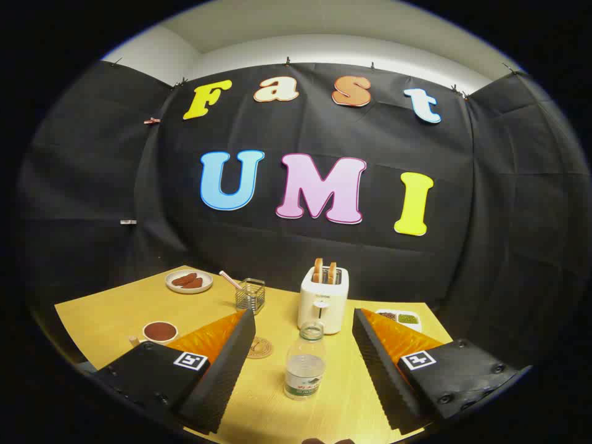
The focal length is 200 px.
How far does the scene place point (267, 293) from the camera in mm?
708

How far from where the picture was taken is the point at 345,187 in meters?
0.80

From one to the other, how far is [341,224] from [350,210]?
0.07m

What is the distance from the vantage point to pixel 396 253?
764mm

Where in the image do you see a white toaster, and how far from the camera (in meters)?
(323, 298), 0.450 meters

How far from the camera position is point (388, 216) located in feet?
2.53

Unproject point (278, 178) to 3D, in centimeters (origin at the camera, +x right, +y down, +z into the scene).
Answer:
(-7.7, -21.6, 85.6)

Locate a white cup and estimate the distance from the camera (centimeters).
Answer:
(159, 332), 27.9 centimeters

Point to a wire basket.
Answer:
[250, 295]

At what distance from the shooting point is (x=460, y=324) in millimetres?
589

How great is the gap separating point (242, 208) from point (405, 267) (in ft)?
2.56

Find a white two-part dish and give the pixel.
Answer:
[399, 318]

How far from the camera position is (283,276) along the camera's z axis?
0.85m

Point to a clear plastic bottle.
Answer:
[304, 362]

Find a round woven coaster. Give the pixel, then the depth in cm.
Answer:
(259, 347), 37.1 cm

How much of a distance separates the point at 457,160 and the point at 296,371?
110.1cm

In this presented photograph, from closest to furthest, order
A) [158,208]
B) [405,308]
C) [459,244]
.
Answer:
[405,308]
[459,244]
[158,208]

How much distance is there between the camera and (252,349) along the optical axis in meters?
0.36

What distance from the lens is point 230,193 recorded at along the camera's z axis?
0.90 m

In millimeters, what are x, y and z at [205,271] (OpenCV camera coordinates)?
(-464, 280, 931)

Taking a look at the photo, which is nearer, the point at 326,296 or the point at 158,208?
the point at 326,296

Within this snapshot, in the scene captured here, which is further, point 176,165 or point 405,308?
point 176,165

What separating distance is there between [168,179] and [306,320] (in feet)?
3.56
